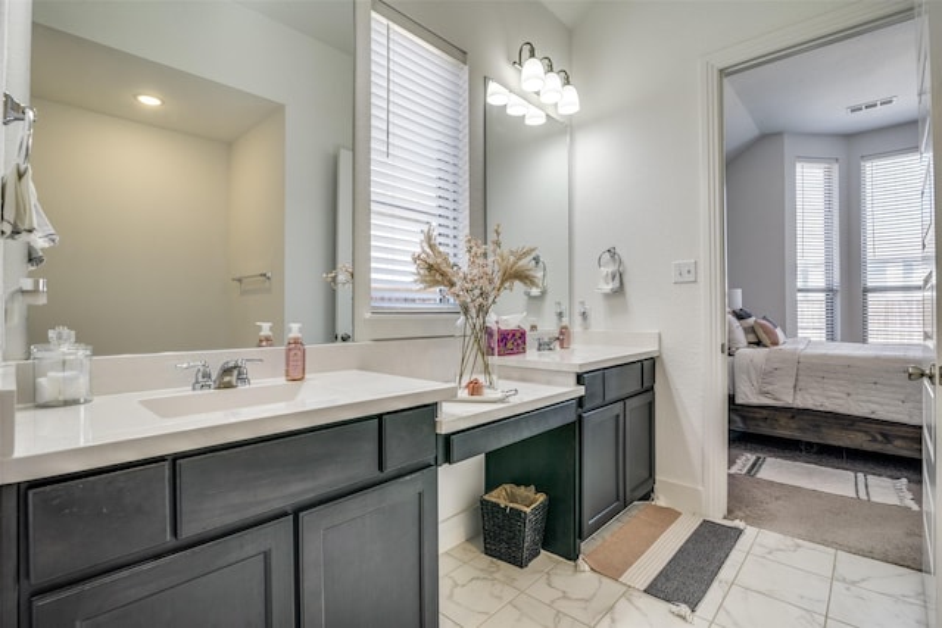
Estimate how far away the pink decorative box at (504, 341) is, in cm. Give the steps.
Opposite edges: (487, 341), (526, 341)
Physical span ≈ 18.3 cm
Span in pixels = 526 - 487 = 39 px
Focal length ≈ 470 px
Distance from the camera = focal length * physical span / span in pixels = 470 * 18.3 / 39 = 220.5 cm
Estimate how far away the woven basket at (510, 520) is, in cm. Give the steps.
Opposite edges: (513, 483), (513, 565)
Physical span ≈ 33.2 cm
Span in pixels = 565 - 483 = 82 px
Distance from the camera = focal length * physical span / span in pixels = 470 * 33.2 / 82 = 190.3 cm
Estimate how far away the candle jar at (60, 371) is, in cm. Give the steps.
Opposite edges: (59, 326), (59, 406)
Physical span ≈ 17.5 cm
Span in pixels = 406 - 326 = 80 px
Distance from the camera = focal length * physical span / span in pixels = 470 * 17.5 / 80 = 102.8 cm
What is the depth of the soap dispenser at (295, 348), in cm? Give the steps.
Opposite edges: (295, 322), (295, 381)
Physical span ≈ 17.7 cm
Span in pixels = 381 - 322 = 59 px
Distance from the camera = focal length * physical span / span in pixels = 470 * 17.7 / 59 = 141.0 cm
